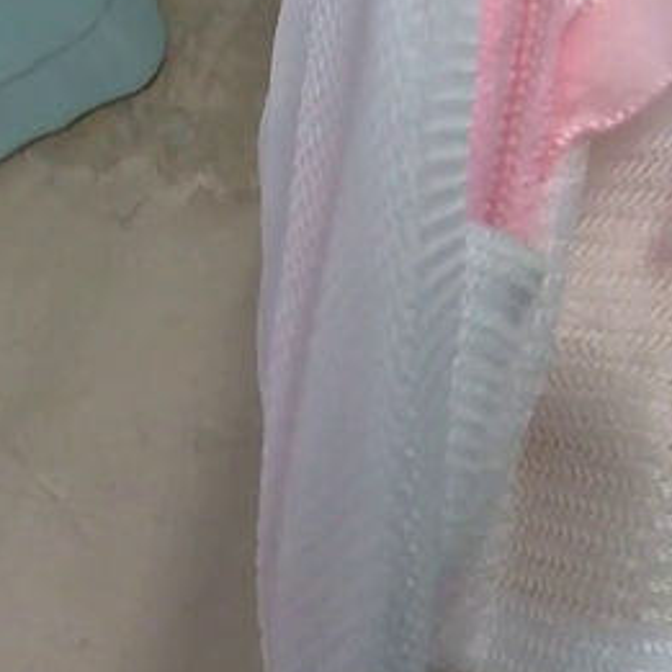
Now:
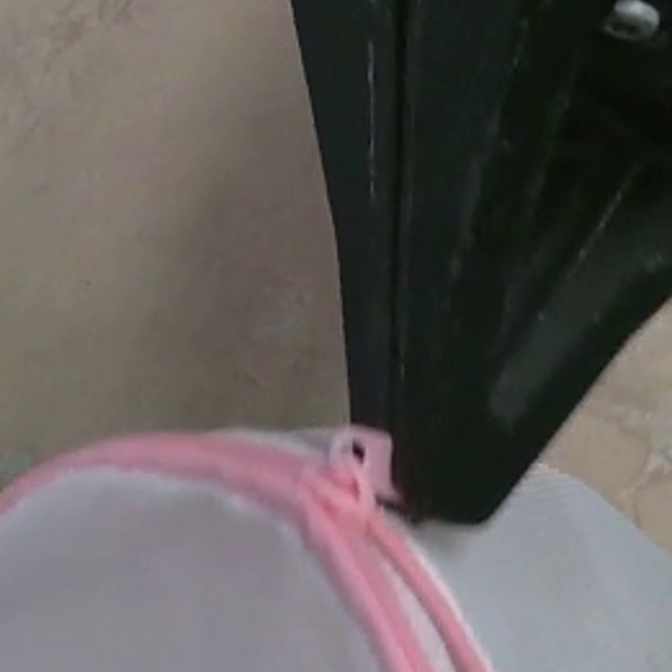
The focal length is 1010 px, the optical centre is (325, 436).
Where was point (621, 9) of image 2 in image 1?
moved
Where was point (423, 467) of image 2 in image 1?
moved
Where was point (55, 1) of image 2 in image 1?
out of view
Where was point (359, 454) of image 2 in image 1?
moved
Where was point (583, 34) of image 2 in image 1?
moved
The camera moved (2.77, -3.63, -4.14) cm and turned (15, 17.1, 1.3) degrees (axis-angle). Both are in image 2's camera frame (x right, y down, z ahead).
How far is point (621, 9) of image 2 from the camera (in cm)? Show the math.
Match in image 1: it moved, so can't triangulate
Depth ≈ 10.8 cm
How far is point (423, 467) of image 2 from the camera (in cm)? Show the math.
Match in image 1: it moved, so can't triangulate
Depth ≈ 12.7 cm
